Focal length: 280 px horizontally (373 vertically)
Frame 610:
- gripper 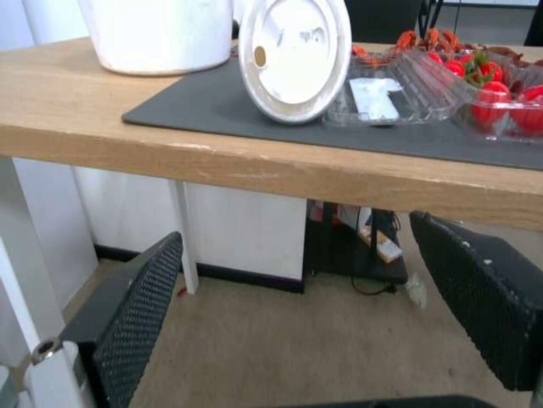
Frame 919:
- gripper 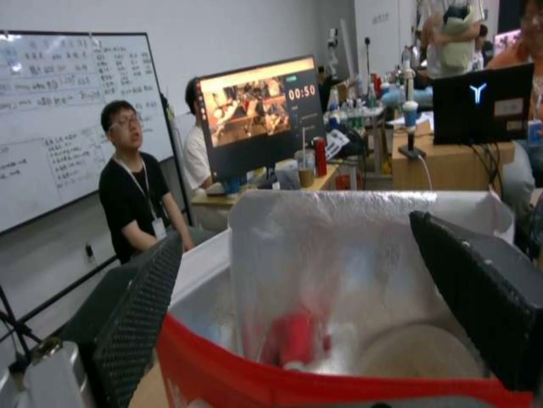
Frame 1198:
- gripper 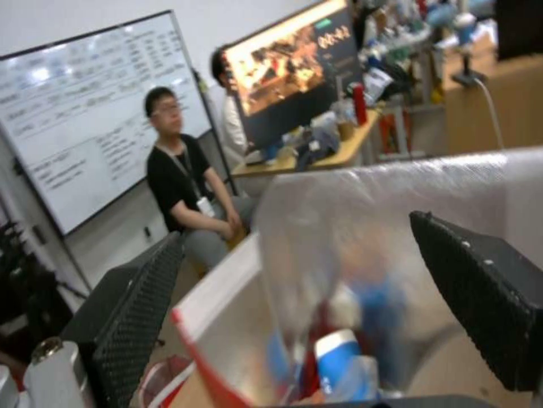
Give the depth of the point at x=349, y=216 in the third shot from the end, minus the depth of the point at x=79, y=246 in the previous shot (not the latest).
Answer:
-98.9cm
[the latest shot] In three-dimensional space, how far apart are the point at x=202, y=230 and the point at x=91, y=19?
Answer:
about 155.5cm
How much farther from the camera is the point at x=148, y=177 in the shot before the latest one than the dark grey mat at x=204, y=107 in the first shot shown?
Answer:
148.5cm
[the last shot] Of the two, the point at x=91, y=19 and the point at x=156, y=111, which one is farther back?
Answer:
the point at x=91, y=19
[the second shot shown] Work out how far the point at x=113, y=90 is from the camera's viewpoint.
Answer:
about 225.8cm
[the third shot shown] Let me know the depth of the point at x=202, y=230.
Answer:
about 165.7cm
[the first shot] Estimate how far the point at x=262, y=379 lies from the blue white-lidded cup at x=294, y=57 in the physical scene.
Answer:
about 81.5cm
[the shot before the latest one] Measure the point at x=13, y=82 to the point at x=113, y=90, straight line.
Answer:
about 62.9cm
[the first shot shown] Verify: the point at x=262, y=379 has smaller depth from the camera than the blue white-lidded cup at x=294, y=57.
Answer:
no
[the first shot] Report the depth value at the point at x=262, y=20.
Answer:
about 20.9cm
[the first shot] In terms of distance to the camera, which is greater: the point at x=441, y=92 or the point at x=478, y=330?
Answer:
the point at x=441, y=92
